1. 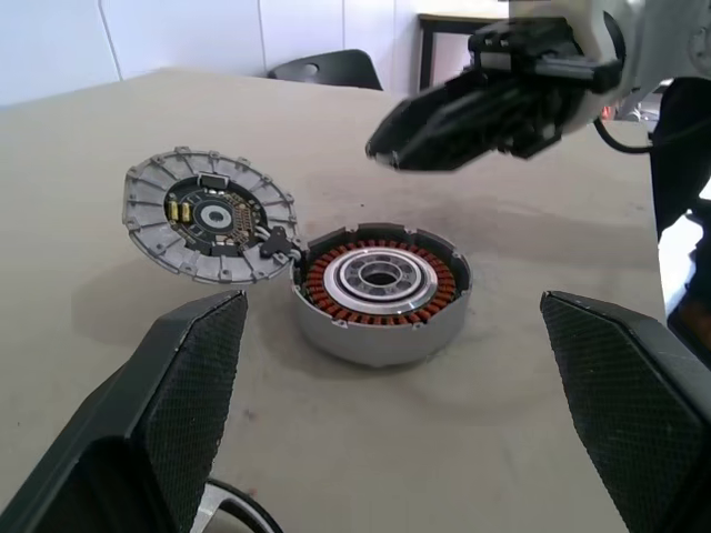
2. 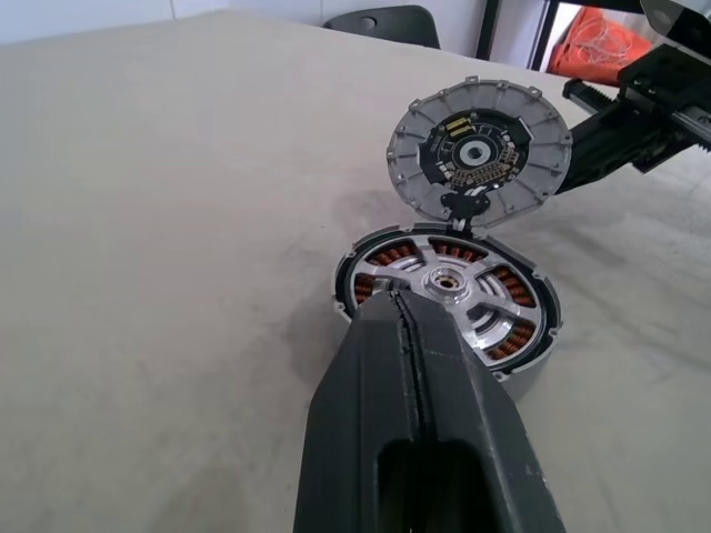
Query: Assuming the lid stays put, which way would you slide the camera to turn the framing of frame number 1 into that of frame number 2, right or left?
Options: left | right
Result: left
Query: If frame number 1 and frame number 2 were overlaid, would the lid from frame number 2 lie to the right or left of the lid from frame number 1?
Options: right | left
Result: right
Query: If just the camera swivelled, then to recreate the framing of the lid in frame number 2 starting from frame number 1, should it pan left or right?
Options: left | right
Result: left
